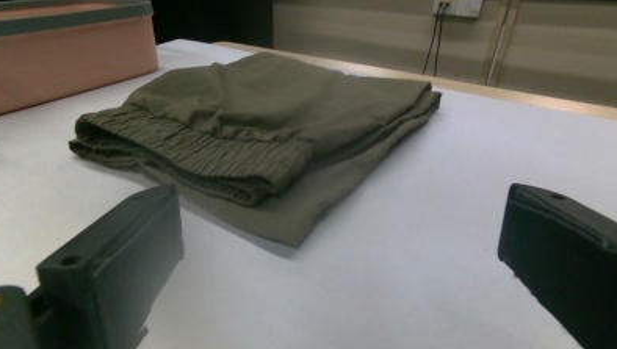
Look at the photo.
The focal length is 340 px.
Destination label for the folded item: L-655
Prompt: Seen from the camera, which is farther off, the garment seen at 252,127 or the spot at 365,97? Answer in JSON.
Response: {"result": "spot at 365,97"}

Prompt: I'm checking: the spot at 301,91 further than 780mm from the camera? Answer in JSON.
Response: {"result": false}

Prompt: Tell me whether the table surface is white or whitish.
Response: Yes, it is.

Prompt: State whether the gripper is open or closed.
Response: The gripper is open.

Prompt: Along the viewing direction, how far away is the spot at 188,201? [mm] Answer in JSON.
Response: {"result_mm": 239}

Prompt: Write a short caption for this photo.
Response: Folded olive garment between gripper jaws

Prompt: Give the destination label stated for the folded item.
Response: The destination label is L-655.

